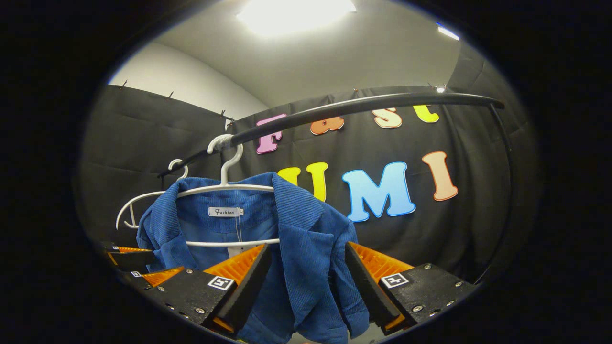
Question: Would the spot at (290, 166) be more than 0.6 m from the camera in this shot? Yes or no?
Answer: Yes

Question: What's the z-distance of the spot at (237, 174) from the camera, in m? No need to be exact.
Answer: 1.03 m

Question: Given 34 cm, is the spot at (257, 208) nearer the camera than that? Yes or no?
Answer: Yes

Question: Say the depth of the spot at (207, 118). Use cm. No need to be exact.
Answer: 103 cm

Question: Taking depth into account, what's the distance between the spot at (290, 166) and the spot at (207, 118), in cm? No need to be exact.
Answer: 91 cm

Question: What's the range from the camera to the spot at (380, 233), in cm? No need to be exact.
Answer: 65 cm

